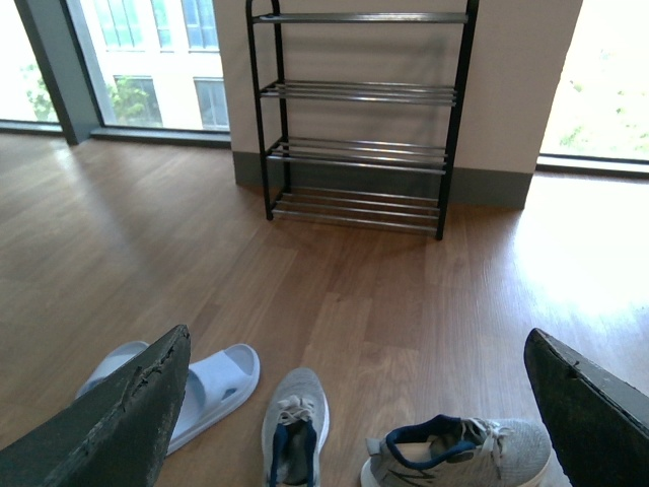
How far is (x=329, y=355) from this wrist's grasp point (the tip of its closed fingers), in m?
0.662

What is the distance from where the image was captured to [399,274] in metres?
0.937

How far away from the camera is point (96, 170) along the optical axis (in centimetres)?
147.3

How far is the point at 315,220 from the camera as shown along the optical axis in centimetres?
115.4

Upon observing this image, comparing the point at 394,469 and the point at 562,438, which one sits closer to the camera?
the point at 562,438

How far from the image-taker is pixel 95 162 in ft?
5.051

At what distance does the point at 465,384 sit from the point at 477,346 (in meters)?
0.093

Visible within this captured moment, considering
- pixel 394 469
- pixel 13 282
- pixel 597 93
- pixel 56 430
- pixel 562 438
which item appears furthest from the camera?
pixel 597 93

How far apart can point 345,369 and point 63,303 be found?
630 mm

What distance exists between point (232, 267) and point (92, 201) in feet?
2.066

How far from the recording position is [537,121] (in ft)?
3.608

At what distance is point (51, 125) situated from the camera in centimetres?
192.7

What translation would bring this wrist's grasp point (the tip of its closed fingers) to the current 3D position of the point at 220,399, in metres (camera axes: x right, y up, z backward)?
(-0.169, -0.211, -0.523)

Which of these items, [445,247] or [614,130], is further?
[614,130]

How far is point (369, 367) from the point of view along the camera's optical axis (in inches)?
28.10

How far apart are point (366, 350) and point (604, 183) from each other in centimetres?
113.3

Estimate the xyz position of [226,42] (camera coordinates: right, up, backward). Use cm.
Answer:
(-27.7, 58.3, -113.4)

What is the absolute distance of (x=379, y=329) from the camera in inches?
31.13

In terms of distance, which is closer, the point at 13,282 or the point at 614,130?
the point at 13,282

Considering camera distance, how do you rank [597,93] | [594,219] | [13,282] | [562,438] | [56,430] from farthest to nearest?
1. [597,93]
2. [594,219]
3. [13,282]
4. [562,438]
5. [56,430]

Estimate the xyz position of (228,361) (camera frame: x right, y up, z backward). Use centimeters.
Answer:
(-16.0, -18.9, -67.2)

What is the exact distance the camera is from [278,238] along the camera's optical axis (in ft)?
3.512

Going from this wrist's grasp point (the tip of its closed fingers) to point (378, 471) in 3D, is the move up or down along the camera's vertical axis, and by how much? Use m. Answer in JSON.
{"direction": "down", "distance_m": 0.249}

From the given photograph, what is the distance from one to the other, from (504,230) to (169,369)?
3.748 feet

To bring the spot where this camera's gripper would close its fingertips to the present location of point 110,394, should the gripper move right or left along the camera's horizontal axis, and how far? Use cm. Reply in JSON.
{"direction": "left", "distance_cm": 4.6}

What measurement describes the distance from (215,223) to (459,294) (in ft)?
2.230

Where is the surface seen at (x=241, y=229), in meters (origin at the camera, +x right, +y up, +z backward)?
(-0.228, 0.051, -1.113)
